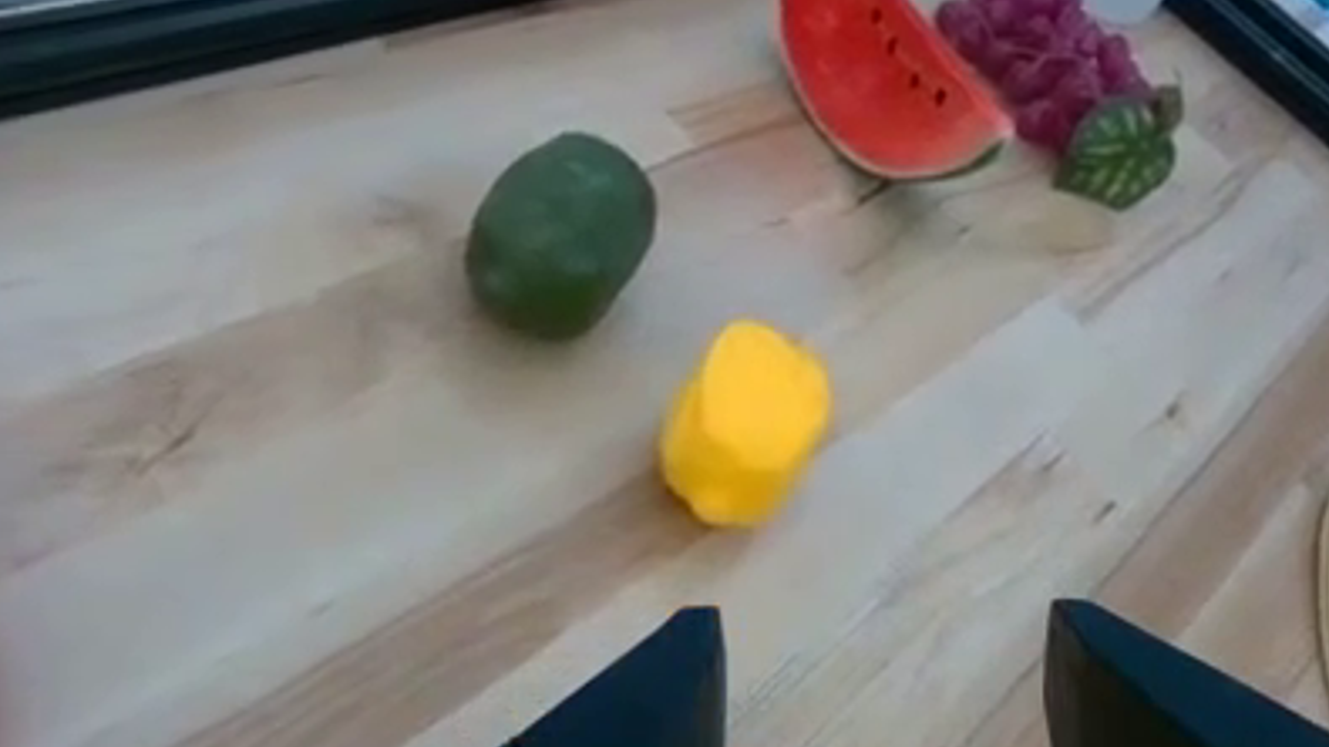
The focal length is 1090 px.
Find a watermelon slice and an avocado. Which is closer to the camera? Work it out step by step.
Watermelon slice: pixel (876, 31), depth ~ 44.5 cm
Avocado: pixel (563, 227), depth ~ 32.7 cm
Compare the depths: 32.7 < 44.5
Answer: avocado
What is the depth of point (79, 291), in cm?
30.2
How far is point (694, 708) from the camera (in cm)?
8.4
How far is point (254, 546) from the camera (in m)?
0.281
